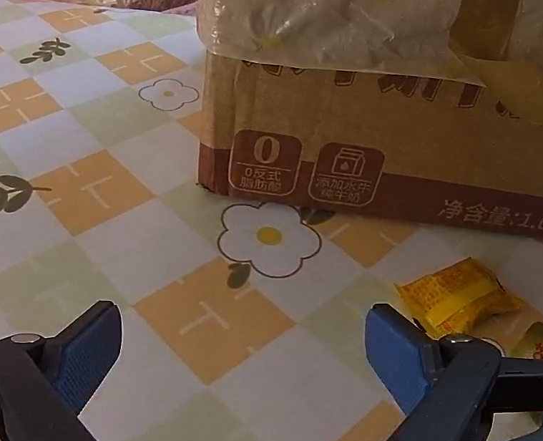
Query: In this photo, does the spot at pixel (73, 352) lie less than 0.05m from the point the shot was taken from? Write 1 for yes and 0 for no.
Result: 0
Query: What is the depth value of the spot at pixel (466, 19), in meters? A rough figure will do.
Result: 0.22
Query: Give the depth of the spot at pixel (523, 77) relative to the camera. (Unit: meters) A rough figure will do.
Result: 0.23
Query: What's the as-the-crow-flies distance from the spot at pixel (66, 367) to the spot at pixel (466, 19), in meters? A rough figure will do.
Result: 0.21
Query: Which is further into the scene, the spot at pixel (66, 367) or the spot at pixel (514, 31)?
Result: spot at pixel (514, 31)
Query: Work out which of the spot at pixel (531, 274) and the spot at pixel (349, 79) is closer to the camera.
Result: spot at pixel (349, 79)
